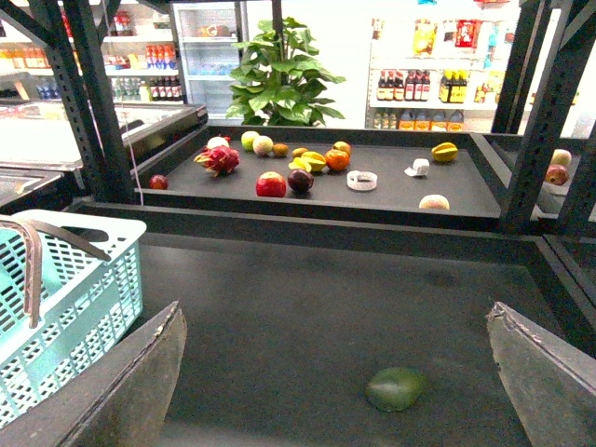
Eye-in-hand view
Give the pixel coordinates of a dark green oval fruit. (396, 387)
